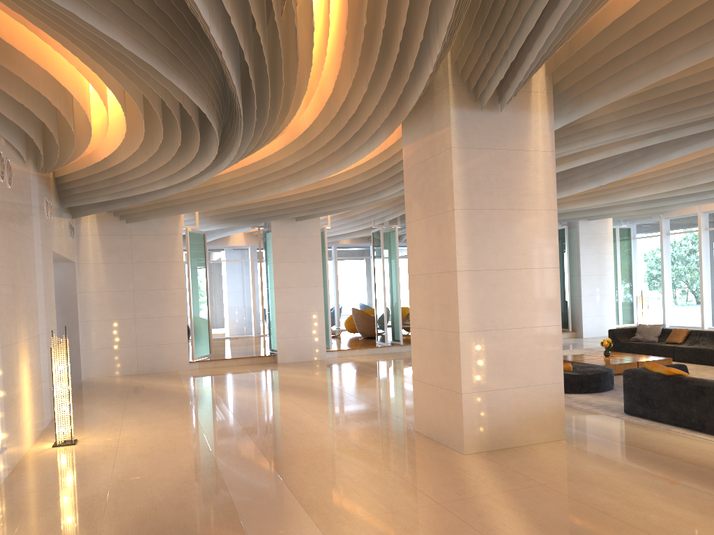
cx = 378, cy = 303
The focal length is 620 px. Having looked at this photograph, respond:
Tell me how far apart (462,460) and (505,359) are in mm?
1139

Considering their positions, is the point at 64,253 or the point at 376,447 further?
the point at 64,253

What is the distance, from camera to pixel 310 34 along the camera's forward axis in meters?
5.91

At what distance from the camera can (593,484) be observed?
5.22 meters

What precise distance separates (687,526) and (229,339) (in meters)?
18.9

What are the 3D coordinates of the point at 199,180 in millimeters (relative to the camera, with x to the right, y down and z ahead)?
(-2811, -1931, 9691)

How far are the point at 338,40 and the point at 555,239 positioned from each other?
9.96ft

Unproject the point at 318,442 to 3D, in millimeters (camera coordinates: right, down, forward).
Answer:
(-684, 1600, 7118)

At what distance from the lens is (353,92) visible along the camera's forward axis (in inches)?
277

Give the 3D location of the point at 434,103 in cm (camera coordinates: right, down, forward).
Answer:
(59, -212, 655)

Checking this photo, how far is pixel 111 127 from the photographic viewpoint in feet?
29.7

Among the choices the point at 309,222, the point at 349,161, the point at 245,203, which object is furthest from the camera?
the point at 309,222

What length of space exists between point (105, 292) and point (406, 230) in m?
9.47

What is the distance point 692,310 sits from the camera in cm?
1797

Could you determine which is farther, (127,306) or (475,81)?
(127,306)

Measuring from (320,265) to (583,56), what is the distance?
34.0 feet

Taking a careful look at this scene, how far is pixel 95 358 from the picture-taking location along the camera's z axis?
1410 cm

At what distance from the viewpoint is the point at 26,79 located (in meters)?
5.86

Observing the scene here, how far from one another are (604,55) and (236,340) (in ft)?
56.8

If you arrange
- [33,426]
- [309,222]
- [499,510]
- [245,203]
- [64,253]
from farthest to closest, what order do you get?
[309,222] > [245,203] > [64,253] > [33,426] > [499,510]

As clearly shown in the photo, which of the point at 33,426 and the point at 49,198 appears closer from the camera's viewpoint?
the point at 33,426

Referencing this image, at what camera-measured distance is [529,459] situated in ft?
19.8

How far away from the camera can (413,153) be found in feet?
23.3
